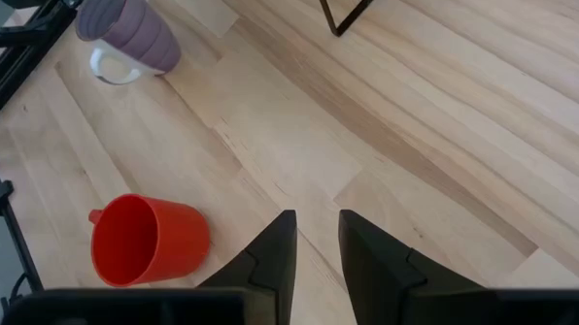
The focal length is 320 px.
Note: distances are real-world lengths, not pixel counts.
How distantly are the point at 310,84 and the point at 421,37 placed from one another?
127 mm

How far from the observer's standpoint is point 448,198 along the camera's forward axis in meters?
0.287

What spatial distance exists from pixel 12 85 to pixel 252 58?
19.55 inches

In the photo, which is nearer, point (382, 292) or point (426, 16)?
point (382, 292)

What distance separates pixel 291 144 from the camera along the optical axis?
35.7 cm

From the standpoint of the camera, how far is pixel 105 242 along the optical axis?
0.316 meters

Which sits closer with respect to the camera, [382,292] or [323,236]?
[382,292]

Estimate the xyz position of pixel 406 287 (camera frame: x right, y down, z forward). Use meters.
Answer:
(0.023, 0.025, 0.061)

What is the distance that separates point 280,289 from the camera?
6.7 cm

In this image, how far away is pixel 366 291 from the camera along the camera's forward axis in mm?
82

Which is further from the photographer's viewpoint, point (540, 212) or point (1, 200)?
point (1, 200)

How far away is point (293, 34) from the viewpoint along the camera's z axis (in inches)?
15.49

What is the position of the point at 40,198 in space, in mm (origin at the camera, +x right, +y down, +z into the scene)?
(-391, 56, 492)

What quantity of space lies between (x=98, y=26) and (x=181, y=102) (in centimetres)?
13.2

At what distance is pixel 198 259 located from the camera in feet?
1.123

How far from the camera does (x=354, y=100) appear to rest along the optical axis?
343mm

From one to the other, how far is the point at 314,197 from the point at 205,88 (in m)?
0.213
